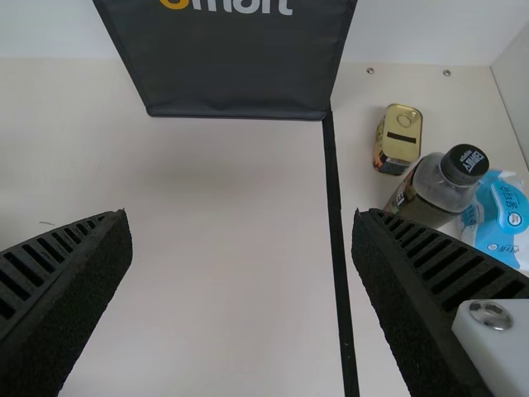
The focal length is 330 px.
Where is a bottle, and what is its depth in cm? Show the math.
Pixel: (436, 192)
Edge pixels: (415, 167), (467, 206)
Apparent span = sqrt((467 - 415)^2 + (206 - 167)^2) = 65 px
Real span ≈ 6.7 cm
Distance from the camera = focal length * real span / apparent span = 330 * 6.7 / 65 = 34.0 cm
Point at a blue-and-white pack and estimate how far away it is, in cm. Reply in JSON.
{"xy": [494, 221], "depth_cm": 40.6}
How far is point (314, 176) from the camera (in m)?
0.494
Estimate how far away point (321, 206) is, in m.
0.474
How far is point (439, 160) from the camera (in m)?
0.345
